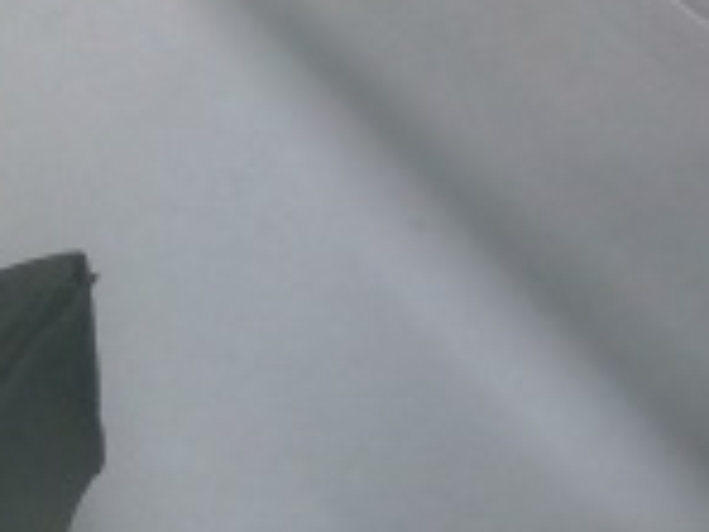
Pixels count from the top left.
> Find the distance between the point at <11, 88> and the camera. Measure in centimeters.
About 19.4 centimeters
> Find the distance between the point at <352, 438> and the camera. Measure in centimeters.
About 14.3 centimeters
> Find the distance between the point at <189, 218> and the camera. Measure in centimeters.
About 17.0 centimeters
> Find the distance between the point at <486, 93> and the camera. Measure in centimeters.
About 17.4 centimeters
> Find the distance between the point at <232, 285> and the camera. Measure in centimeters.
About 16.1 centimeters
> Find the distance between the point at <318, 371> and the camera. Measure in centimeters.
About 15.0 centimeters
